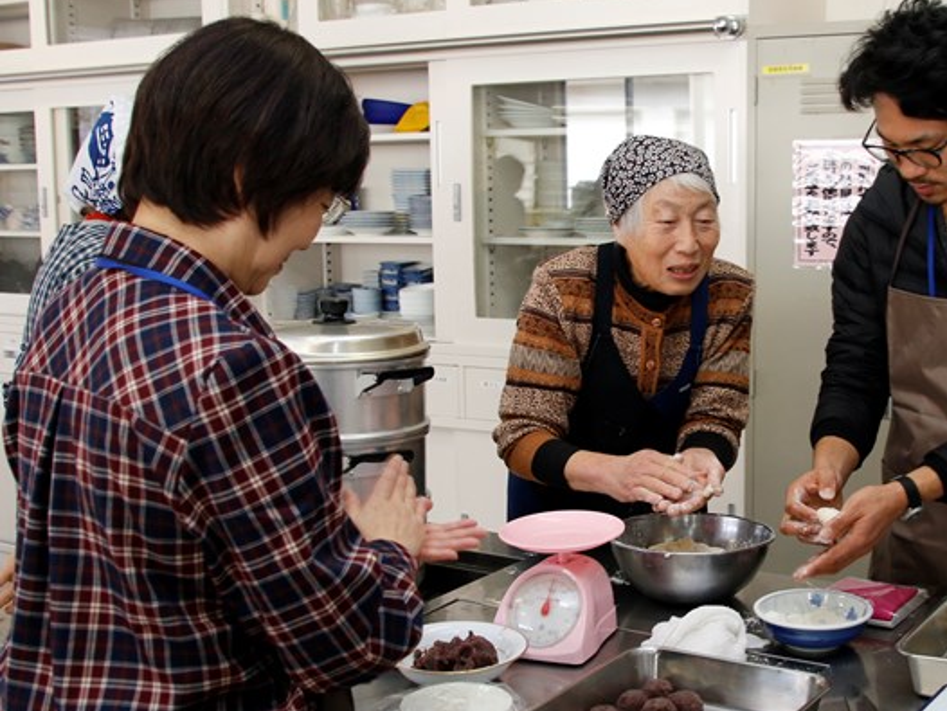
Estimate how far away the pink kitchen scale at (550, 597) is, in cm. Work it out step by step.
Endpoints: (558, 511), (559, 664)
Real size ≈ 22.5 cm
Apparent size = √((559 − 558)² + (664 − 511)²) = 153 px
Focal length ≈ 1210 px
Distance = focal length × real size ÷ apparent size = 1210 × 22.5 ÷ 153 = 177.9 cm
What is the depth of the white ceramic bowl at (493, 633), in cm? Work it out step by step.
Endpoints: (398, 663), (522, 655)
Real size ≈ 17.5 cm
Apparent size = √((522 − 398)² + (663 − 655)²) = 124 px
Distance = focal length × real size ÷ apparent size = 1210 × 17.5 ÷ 124 = 170.8 cm
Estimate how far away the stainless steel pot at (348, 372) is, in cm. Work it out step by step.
Endpoints: (277, 337), (424, 337)
Real size ≈ 29.8 cm
Apparent size = 424 − 277 = 147 px
Distance = focal length × real size ÷ apparent size = 1210 × 29.8 ÷ 147 = 245.3 cm
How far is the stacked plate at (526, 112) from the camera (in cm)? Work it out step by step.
Endpoints: (496, 109), (565, 121)
Real size ≈ 23.1 cm
Apparent size = √((565 − 496)² + (121 − 109)²) = 70 px
Distance = focal length × real size ÷ apparent size = 1210 × 23.1 ÷ 70 = 399.3 cm
